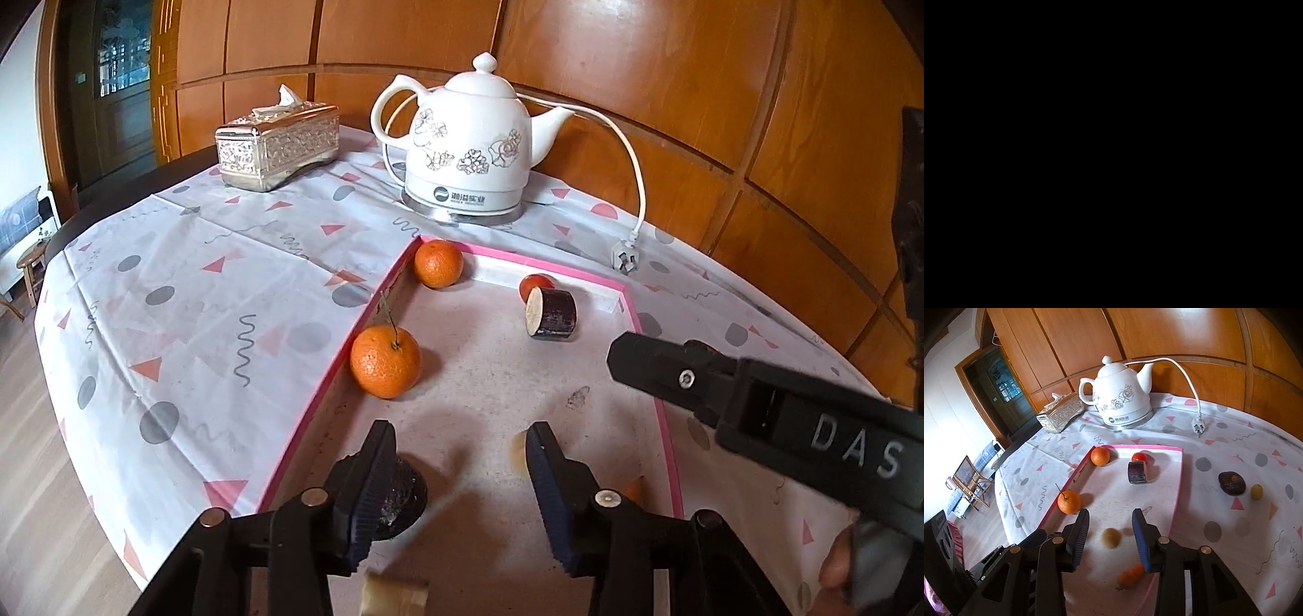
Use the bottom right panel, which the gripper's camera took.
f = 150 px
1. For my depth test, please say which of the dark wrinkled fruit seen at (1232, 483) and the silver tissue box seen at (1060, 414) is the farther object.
Probably the silver tissue box.
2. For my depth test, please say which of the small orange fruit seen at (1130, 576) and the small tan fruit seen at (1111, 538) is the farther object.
Probably the small tan fruit.
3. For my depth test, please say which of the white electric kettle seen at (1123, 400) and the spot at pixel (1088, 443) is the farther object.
Probably the spot at pixel (1088, 443).
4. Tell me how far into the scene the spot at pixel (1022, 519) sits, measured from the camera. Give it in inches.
It's about 10.7 in away.
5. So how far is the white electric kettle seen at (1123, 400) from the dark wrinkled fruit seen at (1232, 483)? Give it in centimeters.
28.2 cm
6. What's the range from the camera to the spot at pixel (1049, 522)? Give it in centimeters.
22.4 cm or so.
